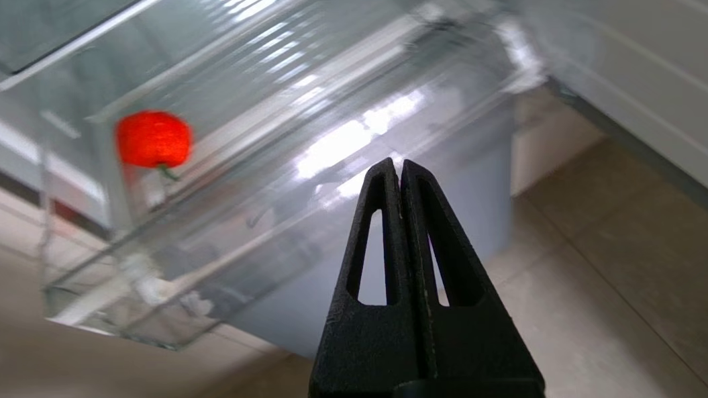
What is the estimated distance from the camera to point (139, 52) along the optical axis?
50.9 cm

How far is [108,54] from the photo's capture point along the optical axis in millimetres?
490

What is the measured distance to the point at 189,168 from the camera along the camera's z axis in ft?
1.749

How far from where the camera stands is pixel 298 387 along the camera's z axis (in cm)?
116.1

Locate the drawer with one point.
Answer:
(280, 166)

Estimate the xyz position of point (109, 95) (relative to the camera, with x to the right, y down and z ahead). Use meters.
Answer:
(-0.293, -0.124, 0.520)

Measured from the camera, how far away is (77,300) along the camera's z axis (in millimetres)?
345

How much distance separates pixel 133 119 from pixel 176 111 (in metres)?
0.069

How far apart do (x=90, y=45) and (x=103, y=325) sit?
30.0 centimetres

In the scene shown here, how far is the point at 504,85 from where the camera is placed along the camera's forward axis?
422 mm

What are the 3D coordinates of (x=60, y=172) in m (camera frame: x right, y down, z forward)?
(-0.297, -0.027, 0.443)

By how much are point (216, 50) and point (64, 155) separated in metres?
0.216

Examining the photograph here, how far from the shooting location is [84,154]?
0.487 metres

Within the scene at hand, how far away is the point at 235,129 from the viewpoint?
0.552 meters
